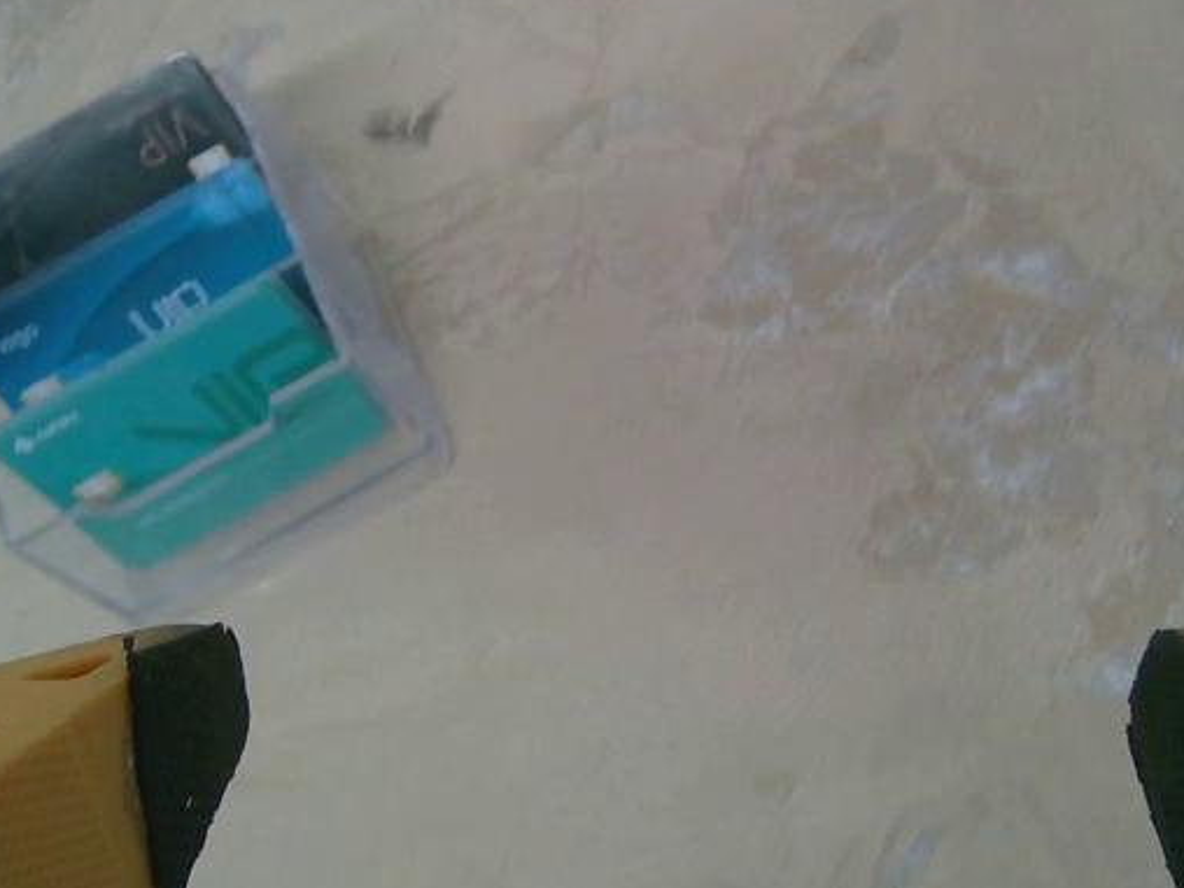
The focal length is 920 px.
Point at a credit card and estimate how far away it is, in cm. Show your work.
Location: (36, 203)
Edges: (56, 121), (114, 225)
Span in the image = √((114 - 56)² + (225 - 121)²) = 119 px
Actual span ≈ 3.2 cm
Distance = focal length × actual span / span in the image = 920 × 3.2 / 119 = 24.7 cm
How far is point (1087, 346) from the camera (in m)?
0.235
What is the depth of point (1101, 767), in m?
0.198
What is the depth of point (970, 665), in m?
0.212
